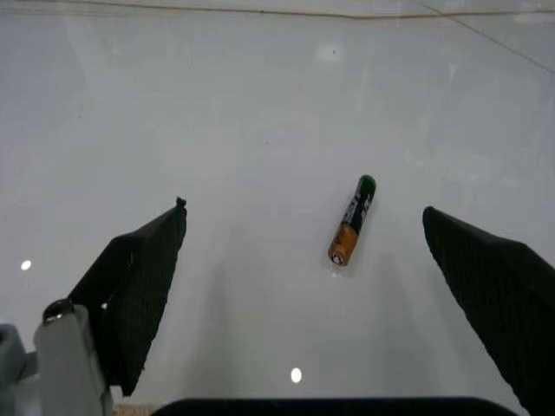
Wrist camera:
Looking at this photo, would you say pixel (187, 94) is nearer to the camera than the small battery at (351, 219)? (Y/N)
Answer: N
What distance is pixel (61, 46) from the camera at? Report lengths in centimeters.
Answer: 29.0
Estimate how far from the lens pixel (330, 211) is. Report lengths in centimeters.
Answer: 15.6
